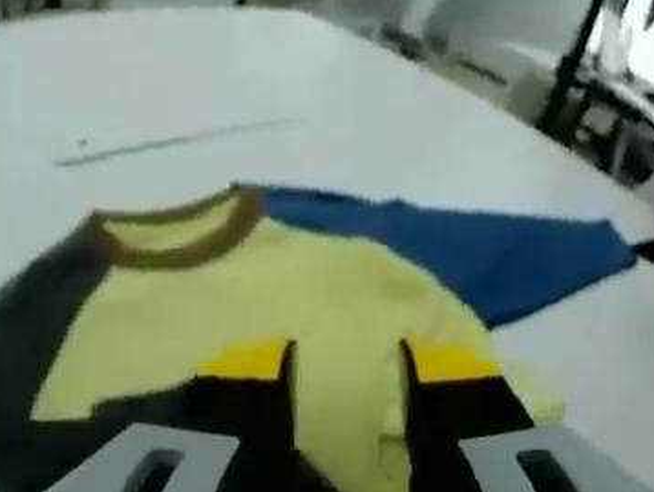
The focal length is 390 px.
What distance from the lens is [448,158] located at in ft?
1.475

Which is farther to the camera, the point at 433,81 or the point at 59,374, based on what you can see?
the point at 433,81

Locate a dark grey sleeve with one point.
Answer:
(0, 370)

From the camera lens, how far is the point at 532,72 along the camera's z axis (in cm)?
165.7

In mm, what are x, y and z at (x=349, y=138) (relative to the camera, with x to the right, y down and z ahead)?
(26, -122, 429)

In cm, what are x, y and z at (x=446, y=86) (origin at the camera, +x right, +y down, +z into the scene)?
(23.9, -31.0, 69.8)

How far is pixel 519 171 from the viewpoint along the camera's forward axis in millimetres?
474

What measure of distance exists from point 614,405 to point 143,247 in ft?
1.166

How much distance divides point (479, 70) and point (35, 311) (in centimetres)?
424.6

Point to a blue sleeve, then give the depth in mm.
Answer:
(475, 251), 318 mm

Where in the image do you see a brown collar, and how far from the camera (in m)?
[174, 231], 0.257 m

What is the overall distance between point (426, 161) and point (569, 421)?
0.318 m

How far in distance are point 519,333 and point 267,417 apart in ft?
0.787

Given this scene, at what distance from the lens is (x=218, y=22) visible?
0.713m

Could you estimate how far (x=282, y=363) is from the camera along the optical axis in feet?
0.333

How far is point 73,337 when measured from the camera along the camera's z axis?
7.05 inches

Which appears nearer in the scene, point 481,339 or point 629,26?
point 481,339

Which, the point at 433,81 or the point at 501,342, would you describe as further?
the point at 433,81

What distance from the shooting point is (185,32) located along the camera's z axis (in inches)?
24.19

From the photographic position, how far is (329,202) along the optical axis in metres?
0.323
